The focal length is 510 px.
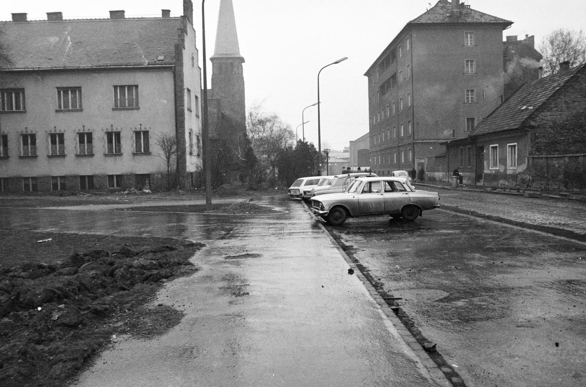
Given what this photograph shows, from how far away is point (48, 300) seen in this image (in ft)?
20.3

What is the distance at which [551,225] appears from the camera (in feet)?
47.5

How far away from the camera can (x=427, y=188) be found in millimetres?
40761

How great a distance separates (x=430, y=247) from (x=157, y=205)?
1562cm

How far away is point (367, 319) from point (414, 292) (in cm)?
167

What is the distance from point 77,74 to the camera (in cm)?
3615

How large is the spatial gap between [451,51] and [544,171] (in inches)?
1109

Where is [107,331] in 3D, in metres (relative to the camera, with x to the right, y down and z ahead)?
(-1.98, 1.48, 5.42)

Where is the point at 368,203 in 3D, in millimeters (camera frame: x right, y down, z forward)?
(2378, 302, 16030)

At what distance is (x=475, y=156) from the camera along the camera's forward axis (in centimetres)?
3986

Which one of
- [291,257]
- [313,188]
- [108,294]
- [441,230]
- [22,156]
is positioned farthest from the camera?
[22,156]

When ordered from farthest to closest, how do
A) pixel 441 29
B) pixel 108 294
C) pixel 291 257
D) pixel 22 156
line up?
pixel 441 29, pixel 22 156, pixel 291 257, pixel 108 294

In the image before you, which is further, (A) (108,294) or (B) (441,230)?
(B) (441,230)

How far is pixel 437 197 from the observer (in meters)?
16.3

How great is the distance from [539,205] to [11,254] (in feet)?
63.8

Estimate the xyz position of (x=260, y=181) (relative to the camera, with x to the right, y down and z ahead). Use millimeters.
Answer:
(-2702, -1048, 42436)

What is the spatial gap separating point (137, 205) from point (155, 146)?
13.4 m

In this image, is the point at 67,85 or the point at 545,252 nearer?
the point at 545,252

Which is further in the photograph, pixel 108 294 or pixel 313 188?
pixel 313 188

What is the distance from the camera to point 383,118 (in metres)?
73.0

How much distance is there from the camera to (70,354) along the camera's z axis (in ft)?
15.3

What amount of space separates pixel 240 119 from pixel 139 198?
2010 inches

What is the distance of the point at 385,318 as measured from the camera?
5.89 meters
